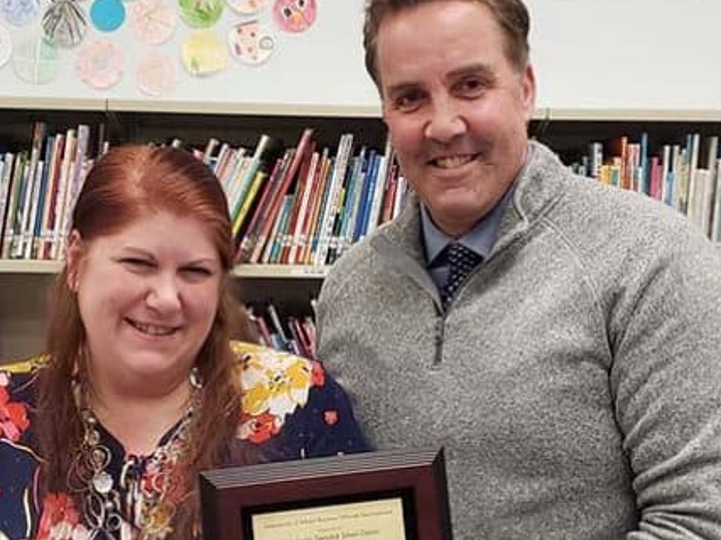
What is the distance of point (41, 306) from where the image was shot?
2723mm

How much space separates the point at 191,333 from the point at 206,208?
0.59 ft

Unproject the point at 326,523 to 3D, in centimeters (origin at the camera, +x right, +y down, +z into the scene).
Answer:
(-4, 31, 105)

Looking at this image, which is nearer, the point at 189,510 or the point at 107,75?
the point at 189,510

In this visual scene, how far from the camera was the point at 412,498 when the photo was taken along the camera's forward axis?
3.51 feet

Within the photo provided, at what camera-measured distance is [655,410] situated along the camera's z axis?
3.61 feet

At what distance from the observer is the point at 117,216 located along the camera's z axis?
121 centimetres

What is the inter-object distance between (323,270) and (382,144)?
464mm

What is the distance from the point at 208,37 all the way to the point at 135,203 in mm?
1594

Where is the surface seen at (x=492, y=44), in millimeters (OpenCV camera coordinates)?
(184, -314, 1246)

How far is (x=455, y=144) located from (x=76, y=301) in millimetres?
607

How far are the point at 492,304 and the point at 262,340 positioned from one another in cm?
131

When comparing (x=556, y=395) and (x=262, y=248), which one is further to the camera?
(x=262, y=248)

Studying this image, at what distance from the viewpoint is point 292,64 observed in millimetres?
2712

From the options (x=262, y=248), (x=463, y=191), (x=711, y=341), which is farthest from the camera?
(x=262, y=248)

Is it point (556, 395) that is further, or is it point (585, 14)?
point (585, 14)

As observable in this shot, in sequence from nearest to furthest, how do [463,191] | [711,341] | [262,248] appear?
[711,341] < [463,191] < [262,248]

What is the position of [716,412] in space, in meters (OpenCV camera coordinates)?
(0.43, 0.17, 1.07)

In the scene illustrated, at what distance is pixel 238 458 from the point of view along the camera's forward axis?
3.95 ft

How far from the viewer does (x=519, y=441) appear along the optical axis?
1190 millimetres

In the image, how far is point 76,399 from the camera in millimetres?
1251

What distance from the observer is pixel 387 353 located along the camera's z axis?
1.31 metres

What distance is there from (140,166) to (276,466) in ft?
1.57
